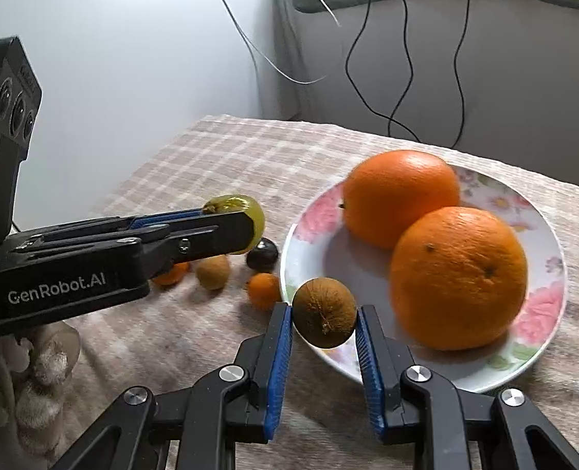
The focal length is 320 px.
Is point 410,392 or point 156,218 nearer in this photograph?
point 410,392

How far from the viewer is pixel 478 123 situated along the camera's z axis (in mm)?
481

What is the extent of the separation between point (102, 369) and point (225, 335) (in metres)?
0.107

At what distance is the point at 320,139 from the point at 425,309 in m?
0.266

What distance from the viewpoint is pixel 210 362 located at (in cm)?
18.6

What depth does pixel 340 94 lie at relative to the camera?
610 mm

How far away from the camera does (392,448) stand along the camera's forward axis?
125mm

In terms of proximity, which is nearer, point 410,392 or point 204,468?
point 204,468

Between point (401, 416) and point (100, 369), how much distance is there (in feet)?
0.736

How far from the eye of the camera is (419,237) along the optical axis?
0.140 m

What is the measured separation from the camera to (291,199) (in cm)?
28.6

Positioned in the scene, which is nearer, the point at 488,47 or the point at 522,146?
the point at 488,47

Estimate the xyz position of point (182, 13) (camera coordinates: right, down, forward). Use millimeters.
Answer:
(-185, -359, 404)

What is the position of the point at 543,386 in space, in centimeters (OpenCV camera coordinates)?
(13.9, 8.7, 11.9)

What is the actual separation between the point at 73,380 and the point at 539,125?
2.318 feet

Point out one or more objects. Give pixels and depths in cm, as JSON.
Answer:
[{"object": "brown fruit", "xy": [212, 271], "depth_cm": 22.1}, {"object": "flowered plate", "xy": [545, 264], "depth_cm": 14.4}]

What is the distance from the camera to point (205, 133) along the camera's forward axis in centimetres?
44.4

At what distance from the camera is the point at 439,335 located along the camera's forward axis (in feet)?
0.420
